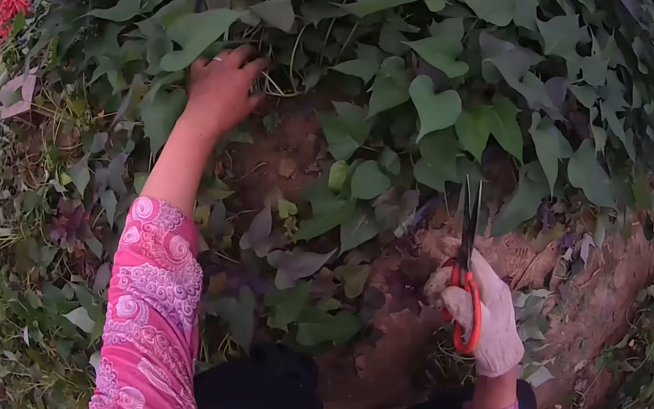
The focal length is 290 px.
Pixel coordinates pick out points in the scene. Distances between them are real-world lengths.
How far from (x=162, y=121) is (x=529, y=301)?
73.2 centimetres

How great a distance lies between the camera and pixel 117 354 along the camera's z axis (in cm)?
15.2

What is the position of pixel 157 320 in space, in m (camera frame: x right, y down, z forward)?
(-0.137, 0.092, 0.191)

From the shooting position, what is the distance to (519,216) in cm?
38.7

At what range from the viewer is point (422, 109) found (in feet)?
0.852

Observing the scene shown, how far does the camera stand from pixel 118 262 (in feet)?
0.736

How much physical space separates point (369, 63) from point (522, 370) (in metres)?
0.618

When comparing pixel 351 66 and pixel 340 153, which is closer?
pixel 351 66

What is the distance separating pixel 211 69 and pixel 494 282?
0.397 meters

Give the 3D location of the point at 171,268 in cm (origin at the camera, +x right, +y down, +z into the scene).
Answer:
(-14.8, 5.9, 24.3)

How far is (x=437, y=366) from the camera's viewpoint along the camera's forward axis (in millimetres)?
457

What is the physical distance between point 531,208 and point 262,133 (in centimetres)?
45.8

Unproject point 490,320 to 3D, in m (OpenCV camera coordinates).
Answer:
(0.155, 0.103, 0.223)

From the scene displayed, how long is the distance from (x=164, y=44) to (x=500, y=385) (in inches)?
22.90

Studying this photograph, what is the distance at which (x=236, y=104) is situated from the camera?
31.5 cm

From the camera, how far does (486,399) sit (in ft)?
0.786

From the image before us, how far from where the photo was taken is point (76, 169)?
403 millimetres

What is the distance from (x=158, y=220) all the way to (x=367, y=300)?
34.5 centimetres

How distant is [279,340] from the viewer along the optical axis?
1.262ft
